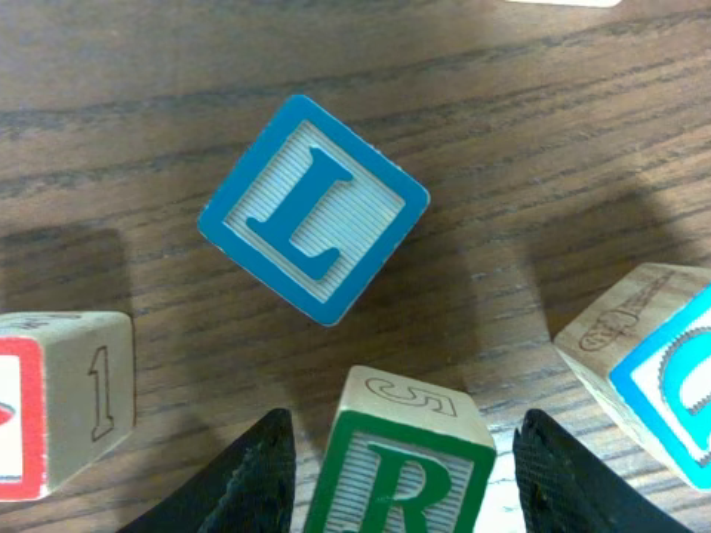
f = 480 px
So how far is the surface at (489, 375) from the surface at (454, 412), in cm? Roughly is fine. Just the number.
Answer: 2
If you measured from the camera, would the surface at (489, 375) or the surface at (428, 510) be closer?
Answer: surface at (428, 510)
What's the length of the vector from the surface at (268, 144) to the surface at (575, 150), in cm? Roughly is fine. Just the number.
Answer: 7
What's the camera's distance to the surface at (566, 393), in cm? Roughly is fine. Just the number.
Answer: 11
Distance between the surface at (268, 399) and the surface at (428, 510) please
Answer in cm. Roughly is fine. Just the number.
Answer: 5
